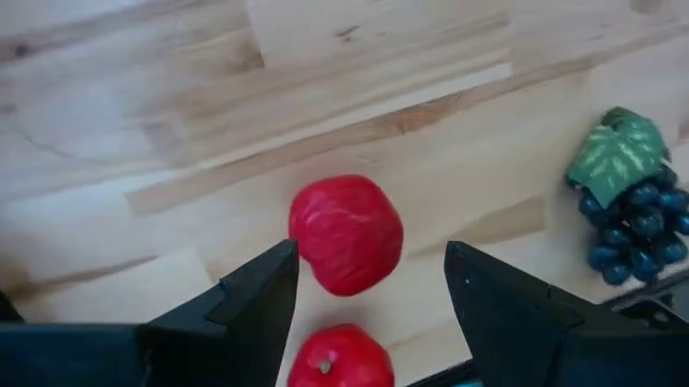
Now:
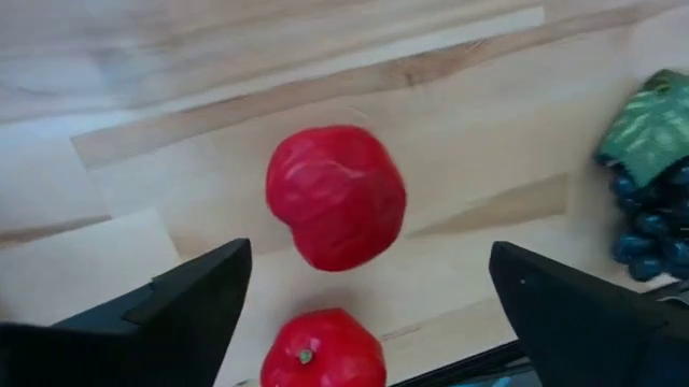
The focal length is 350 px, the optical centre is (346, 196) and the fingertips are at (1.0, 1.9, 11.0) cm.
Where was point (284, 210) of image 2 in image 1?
[306, 250]
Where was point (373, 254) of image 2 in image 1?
[378, 279]
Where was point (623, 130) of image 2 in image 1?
[586, 159]
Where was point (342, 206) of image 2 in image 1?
[352, 245]
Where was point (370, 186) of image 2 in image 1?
[374, 226]
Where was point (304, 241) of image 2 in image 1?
[323, 274]
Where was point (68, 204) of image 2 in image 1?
[123, 248]
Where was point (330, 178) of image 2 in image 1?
[341, 224]
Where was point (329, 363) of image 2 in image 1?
[346, 372]
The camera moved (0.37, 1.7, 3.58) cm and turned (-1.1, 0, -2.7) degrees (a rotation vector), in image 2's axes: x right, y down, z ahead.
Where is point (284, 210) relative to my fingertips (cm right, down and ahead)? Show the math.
Same point in image 1: (306, 250)
Lens distortion: small
Without the rotation = (306, 250) rotated by (1.1, 0, 2.7) degrees = (304, 241)
Shift in y = 241 - 210 = 31 px
Pixels from centre = 241 - 196 = 45 px
Depth = (focal length × move down - pixels from centre × move ahead) / shift = (350 × 1.7 - 45 × 3.58) / 31 = (595 - 161.1) / 31 = 433.9 / 31 = 14.0 cm
Right of the camera = (x - centre x) × depth / focal length = (284 - 346) × 14.0 / 350 = -2.5 cm
Down from the camera = (y - centre y) × depth / focal length = (210 - 196) × 14.0 / 350 = 0.6 cm
Offset = (right, down, depth) - fingertips = (-2.5, 0.6, 14.0) - (1.0, 1.9, 11.0) = (-3.5, -1.3, 3.0) cm
Would closing now pinch that exact spot? no
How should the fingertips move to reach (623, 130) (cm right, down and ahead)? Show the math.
Same point in image 1: (586, 159)
Lens distortion: small
Without the rotation = (586, 159) rotated by (1.1, 0, 2.7) degrees = (588, 164)
Shift in x = 588 - 623 = -35 px
Pixels from centre = 588 - 346 = 242 px
Depth = (focal length × move right - pixels from centre × move ahead) / shift = (350 × 0.37 - 242 × 3.58) / (-35) = (129.5 - 866.36) / (-35) = -736.86 / (-35) = 21.1 cm
Right of the camera ≈ 17.0 cm
Down from the camera ≈ -4.0 cm
Offset = (right, down, depth) - fingertips = (17.0, -4.0, 21.1) - (1.0, 1.9, 11.0) = (16.0, -5.9, 10.1) cm
Would closing now pinch that exact spot? no
